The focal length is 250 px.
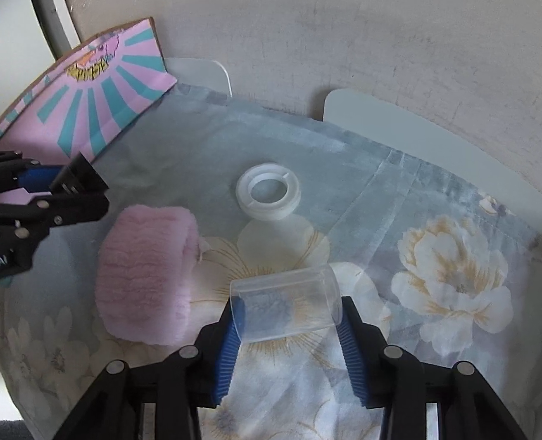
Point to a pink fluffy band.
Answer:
(146, 275)

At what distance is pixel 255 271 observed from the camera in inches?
5.29

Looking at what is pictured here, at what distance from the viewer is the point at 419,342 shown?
10.4 centimetres

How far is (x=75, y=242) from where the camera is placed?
0.528 feet

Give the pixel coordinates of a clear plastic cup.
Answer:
(288, 304)

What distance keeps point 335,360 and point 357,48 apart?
19.7 centimetres

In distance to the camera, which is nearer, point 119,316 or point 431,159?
point 119,316

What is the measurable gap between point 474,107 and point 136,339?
0.26 m

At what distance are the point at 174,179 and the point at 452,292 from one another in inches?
7.92

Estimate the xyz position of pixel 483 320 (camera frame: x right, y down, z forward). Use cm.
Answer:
(12.6, 5.8, 10.2)

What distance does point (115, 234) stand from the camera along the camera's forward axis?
119mm

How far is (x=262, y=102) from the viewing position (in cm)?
23.0

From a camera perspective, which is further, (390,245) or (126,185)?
(126,185)

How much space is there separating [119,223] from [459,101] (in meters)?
0.23

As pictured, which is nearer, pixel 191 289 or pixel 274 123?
pixel 191 289

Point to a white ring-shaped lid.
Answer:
(267, 192)

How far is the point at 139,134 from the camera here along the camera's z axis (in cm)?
21.6

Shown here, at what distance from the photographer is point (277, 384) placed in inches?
4.03

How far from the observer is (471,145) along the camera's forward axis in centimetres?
14.1

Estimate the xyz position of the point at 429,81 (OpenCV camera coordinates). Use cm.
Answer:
(10.7, -9.9, 13.1)
